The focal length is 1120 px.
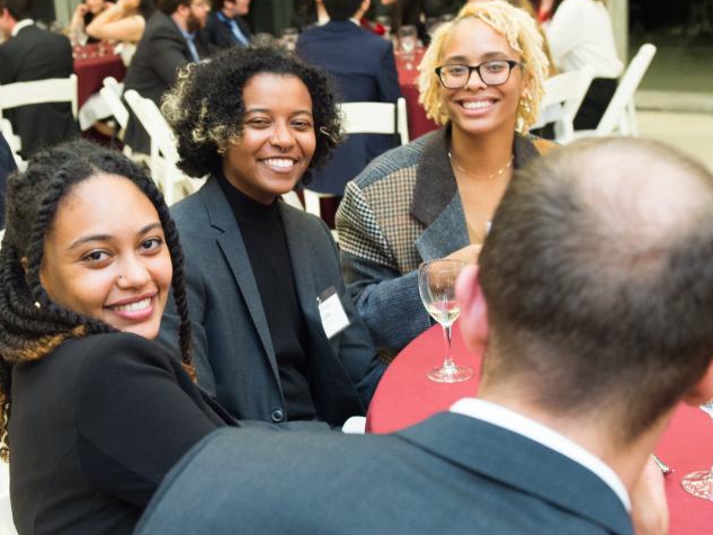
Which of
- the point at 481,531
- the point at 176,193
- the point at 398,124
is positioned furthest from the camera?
the point at 176,193

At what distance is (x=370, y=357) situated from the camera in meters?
2.67

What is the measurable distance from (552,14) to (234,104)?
521 cm

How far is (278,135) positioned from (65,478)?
1.34m

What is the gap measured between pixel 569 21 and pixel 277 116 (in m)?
4.12

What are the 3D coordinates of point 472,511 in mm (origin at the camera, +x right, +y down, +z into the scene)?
(81, 171, 777)

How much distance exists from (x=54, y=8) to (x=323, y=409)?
1108 cm

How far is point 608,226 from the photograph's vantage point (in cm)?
80

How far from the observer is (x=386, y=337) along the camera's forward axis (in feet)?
8.78

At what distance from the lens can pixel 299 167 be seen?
8.55ft

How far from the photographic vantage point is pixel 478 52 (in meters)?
2.94

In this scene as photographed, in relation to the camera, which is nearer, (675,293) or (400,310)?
(675,293)

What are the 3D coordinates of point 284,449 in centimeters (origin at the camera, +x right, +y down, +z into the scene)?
(-6, 14, 86)

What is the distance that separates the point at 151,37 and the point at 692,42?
5.46m

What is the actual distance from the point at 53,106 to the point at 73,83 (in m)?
0.50

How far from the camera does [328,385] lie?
8.36 feet

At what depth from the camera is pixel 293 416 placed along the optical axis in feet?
8.12

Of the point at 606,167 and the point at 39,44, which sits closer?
the point at 606,167

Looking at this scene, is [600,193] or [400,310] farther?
[400,310]

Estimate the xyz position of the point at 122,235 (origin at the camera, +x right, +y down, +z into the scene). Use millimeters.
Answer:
(-383, -52, 1840)

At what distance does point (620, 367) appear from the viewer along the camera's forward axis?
2.69 ft

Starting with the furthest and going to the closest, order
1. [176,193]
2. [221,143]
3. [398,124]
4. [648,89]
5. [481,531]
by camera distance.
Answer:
[648,89] > [176,193] > [398,124] > [221,143] > [481,531]

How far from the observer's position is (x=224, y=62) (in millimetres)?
2634
